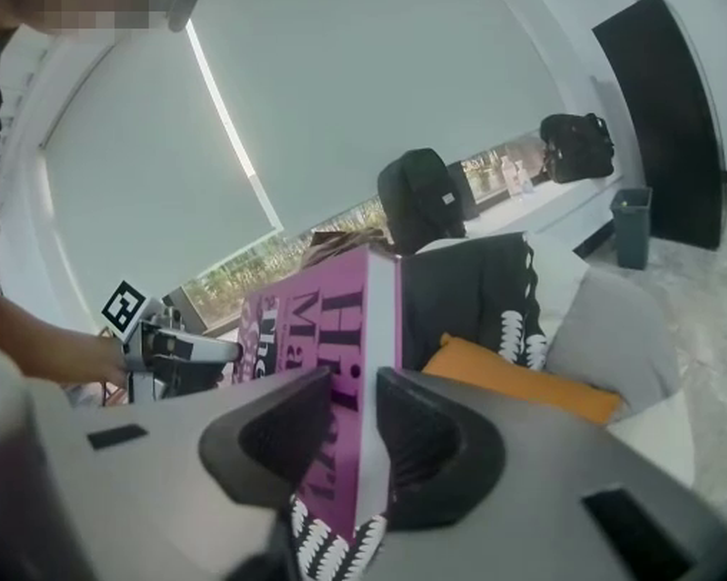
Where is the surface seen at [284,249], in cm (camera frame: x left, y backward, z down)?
(36.0, -92.5, -18.0)

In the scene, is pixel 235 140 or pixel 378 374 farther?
pixel 235 140

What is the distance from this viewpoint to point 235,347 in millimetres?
231

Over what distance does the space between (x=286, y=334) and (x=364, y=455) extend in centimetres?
8.8

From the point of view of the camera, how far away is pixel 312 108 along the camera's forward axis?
744 mm

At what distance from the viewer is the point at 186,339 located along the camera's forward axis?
201mm

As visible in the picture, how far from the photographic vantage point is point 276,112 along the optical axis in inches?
29.14

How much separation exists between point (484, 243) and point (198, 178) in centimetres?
123.3

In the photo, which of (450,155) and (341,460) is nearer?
(341,460)

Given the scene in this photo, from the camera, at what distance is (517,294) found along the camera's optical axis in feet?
1.338

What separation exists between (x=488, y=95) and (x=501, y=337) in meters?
1.135

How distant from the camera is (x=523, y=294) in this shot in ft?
1.306

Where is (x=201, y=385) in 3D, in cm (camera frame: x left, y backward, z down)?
(20.6, -23.1, 12.9)

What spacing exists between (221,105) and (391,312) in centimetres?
132.4

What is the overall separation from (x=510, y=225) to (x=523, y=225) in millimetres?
61

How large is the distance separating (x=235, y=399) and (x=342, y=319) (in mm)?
65

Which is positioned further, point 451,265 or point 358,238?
point 358,238

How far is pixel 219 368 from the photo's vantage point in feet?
0.765

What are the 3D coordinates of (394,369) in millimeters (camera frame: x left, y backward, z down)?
(-15, -107, 40)

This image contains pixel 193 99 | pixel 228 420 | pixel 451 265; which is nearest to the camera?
pixel 228 420

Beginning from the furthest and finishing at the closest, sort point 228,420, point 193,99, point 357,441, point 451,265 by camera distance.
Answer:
point 193,99 > point 451,265 > point 357,441 > point 228,420

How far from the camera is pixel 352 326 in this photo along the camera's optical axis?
4.47 inches

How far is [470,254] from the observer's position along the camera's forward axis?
505 mm
